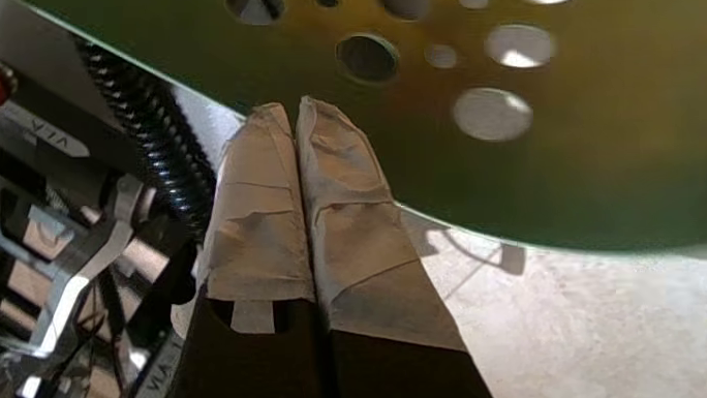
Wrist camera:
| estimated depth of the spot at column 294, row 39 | 0.189 meters |
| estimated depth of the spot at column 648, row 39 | 0.193 meters |
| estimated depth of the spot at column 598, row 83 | 0.188 meters |
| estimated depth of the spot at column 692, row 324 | 0.647 meters |
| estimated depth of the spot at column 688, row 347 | 0.672 meters |
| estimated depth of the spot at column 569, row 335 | 0.727 meters |
